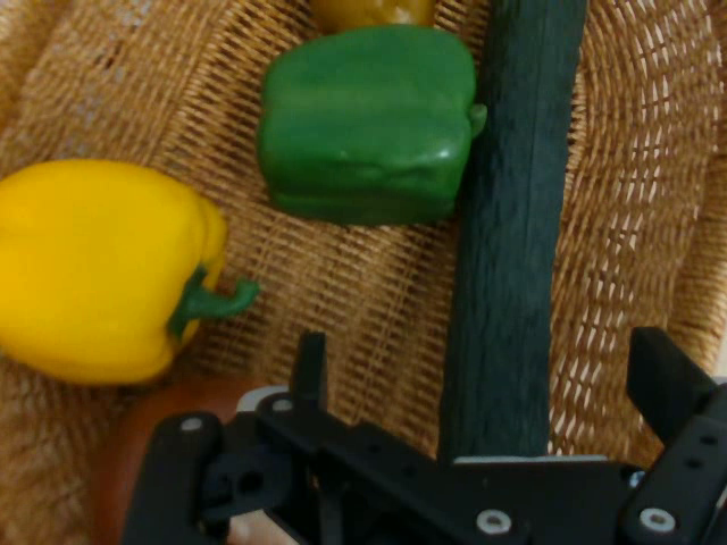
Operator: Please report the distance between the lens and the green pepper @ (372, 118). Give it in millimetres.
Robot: 236mm
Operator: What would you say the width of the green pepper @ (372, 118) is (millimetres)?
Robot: 80mm
